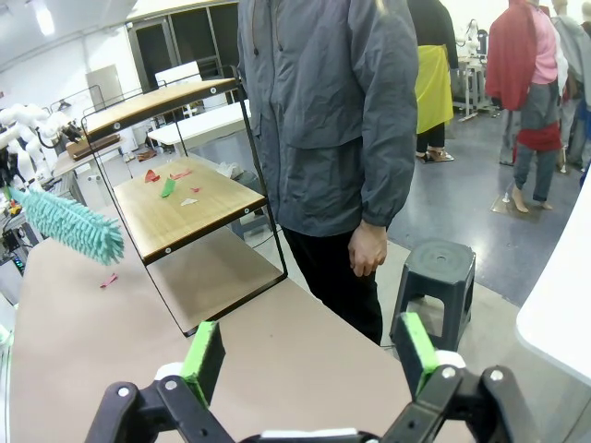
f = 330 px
Operator: How far from the surface at (284, 212) is the surface at (149, 253)?
Robot: Approx. 0.379 m.
Operator: How far away does the surface at (149, 253) sit from the point where this was shot?
Robot: Approx. 0.426 m.
Operator: Is the surface at (15, 288) more than 3.4 m from where the picture was taken?
Robot: Nope.
Operator: What is the distance between the surface at (15, 288) and the surface at (562, 297), measured point to point?
Robot: Approx. 2.983 m.
Operator: Which has the lower depth value, the surface at (267, 386) or the surface at (300, 94)?
Robot: The surface at (267, 386).
Operator: Please determine whether the surface at (284, 212) is closer to the camera than the surface at (562, 297).
Robot: Nope.
Operator: please estimate depth for the surface at (223, 125)
Robot: Approx. 1.843 m.
Operator: Distance from the surface at (223, 125) to the surface at (267, 386)?
Robot: Approx. 1.698 m.
